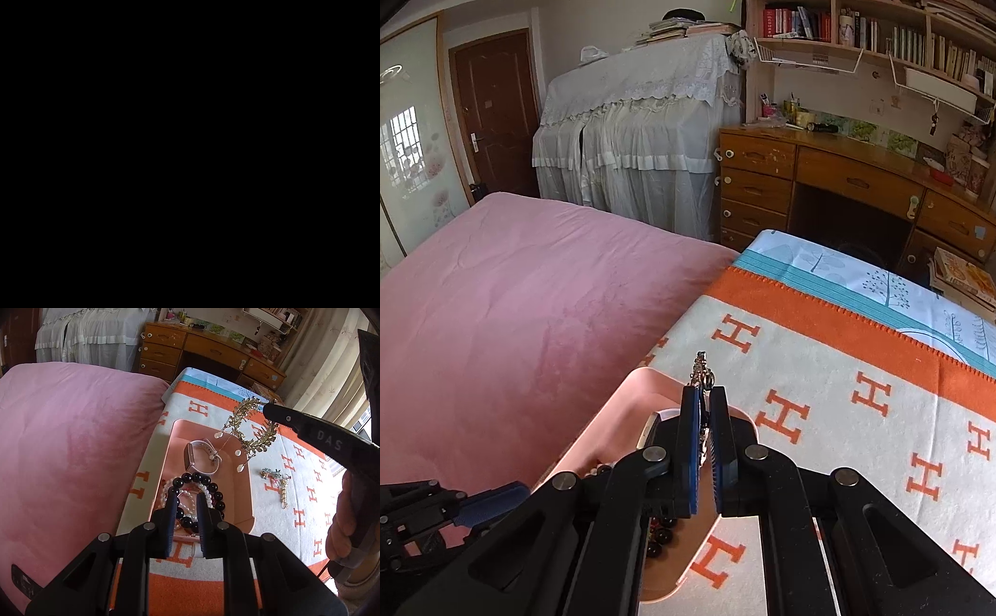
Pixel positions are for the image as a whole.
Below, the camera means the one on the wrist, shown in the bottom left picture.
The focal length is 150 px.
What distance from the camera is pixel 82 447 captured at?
338 mm

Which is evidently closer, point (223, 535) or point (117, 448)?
point (223, 535)

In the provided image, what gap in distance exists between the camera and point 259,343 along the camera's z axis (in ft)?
3.476

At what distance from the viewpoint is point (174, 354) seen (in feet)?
3.156

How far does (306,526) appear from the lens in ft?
0.815

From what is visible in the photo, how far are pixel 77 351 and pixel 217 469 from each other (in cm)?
156.0

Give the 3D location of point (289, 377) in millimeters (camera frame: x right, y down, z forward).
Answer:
(821, -675, 879)

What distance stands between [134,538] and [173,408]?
0.298m

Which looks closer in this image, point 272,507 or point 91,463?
point 272,507

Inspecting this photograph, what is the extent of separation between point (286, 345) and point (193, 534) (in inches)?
64.47

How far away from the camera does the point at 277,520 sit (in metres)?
0.239

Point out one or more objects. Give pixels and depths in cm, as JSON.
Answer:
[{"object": "small flower ornament", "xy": [270, 472], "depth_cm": 29.7}, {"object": "pale pink watch", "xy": [198, 458], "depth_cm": 25.9}, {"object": "golden leafy headpiece", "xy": [252, 424], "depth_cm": 38.0}, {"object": "little golden pendant", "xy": [284, 491], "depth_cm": 27.6}, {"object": "pink bed", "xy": [68, 448], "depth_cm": 32.0}, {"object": "pink tray", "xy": [242, 473], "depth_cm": 23.4}]

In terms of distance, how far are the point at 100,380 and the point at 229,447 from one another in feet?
2.013

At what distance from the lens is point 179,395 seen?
1.162 ft

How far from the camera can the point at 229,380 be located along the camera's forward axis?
42.86 inches

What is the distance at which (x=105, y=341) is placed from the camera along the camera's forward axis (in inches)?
30.75

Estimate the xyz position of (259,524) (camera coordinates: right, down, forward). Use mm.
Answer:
(119, 109, 226)

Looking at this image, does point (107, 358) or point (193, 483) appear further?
point (107, 358)
